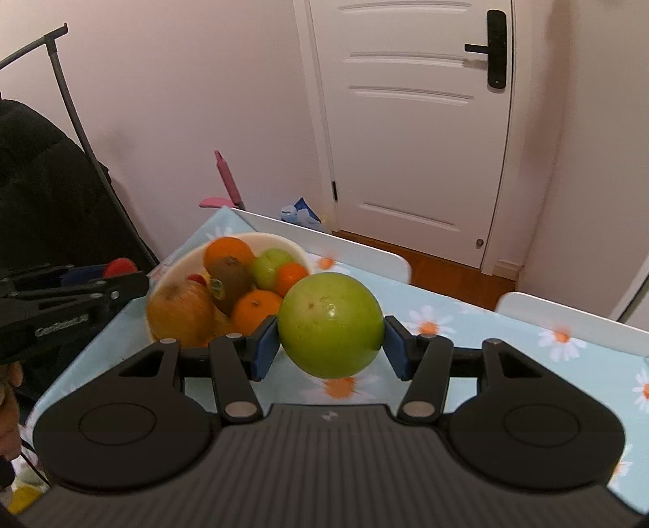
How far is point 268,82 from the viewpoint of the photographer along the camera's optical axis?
98.1 cm

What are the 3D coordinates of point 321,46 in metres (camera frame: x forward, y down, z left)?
(1.012, -0.825, 0.027)

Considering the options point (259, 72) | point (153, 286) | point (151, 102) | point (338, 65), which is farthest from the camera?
point (338, 65)

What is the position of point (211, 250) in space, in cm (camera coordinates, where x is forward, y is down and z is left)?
(33.6, -0.2, 13.7)

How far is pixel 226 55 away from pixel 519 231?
1280 millimetres

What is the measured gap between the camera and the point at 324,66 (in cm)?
107.1

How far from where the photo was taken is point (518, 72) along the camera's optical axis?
27.48 inches

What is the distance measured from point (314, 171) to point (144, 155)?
33.33 inches

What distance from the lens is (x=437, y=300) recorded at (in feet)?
0.99

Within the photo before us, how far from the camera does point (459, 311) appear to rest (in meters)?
0.29

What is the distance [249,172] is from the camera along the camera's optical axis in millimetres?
1059

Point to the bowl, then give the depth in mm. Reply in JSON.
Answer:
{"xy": [291, 244], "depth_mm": 351}

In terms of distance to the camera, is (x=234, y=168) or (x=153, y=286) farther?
(x=234, y=168)

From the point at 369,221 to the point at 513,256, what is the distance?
0.72 metres

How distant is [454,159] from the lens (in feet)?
3.42

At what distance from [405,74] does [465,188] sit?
497 mm

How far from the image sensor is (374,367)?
10.30 inches

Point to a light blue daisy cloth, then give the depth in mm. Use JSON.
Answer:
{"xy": [446, 313], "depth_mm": 289}

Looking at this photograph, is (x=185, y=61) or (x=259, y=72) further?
(x=259, y=72)

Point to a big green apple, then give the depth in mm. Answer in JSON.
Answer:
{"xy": [330, 325], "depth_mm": 114}
